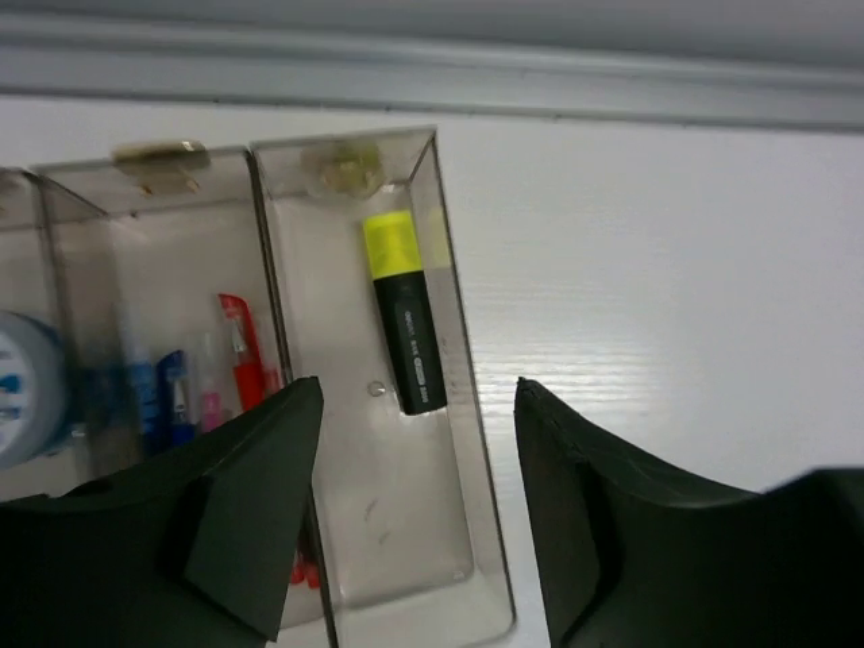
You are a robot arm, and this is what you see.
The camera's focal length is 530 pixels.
If only the left half of the picture were kept, would the blue-and-white disc be cropped out? -> no
If the gripper moved a little to the left in this view, would it get closer to the blue-and-white disc? -> yes
